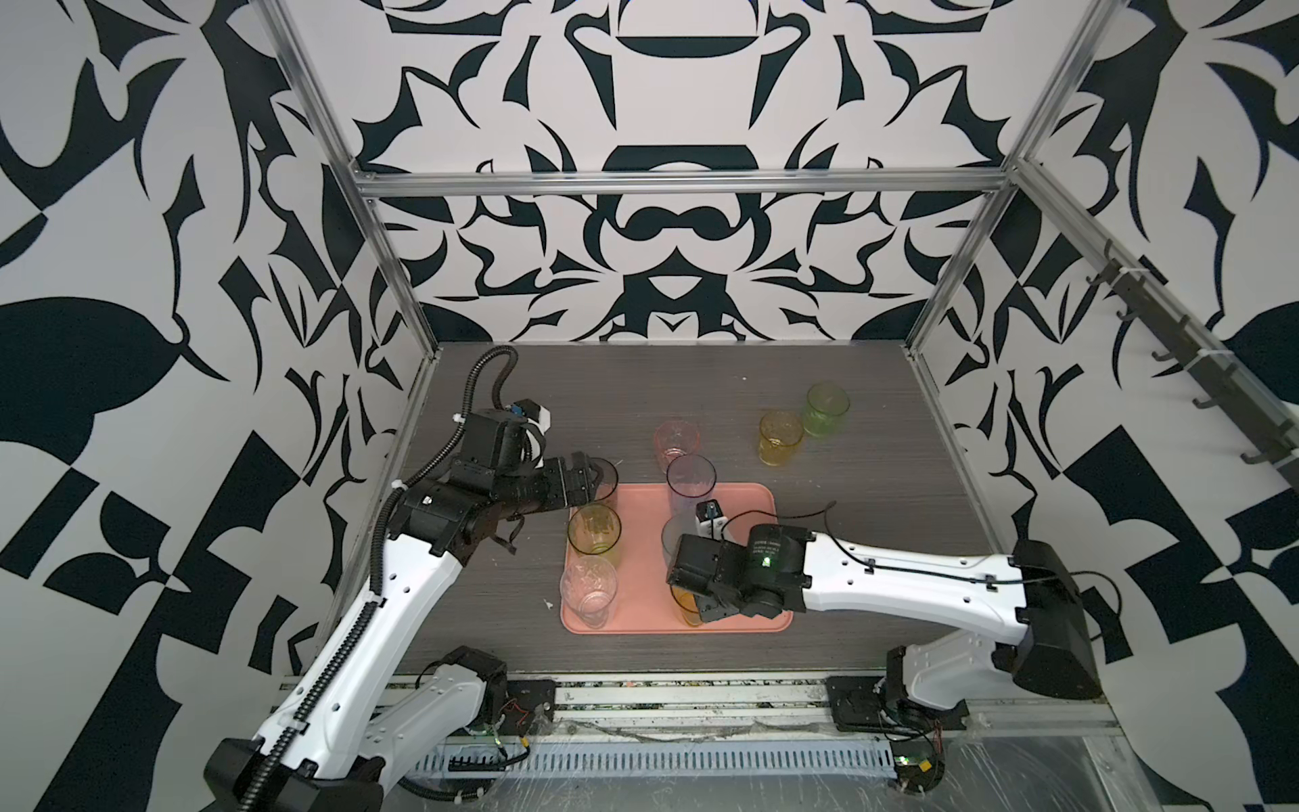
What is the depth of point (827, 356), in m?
1.270
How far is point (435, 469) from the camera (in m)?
0.544
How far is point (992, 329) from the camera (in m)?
1.022
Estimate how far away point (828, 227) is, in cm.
105.8
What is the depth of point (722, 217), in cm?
103.9
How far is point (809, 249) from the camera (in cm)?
110.5
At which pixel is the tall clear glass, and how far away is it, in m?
(589, 591), 0.850 m
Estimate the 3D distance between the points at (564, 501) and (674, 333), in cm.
71.9
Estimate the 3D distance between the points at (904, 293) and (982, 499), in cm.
48.0
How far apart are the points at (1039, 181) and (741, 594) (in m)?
0.866
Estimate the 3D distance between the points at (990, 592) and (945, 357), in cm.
87.7
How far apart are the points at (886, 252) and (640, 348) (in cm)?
59.3
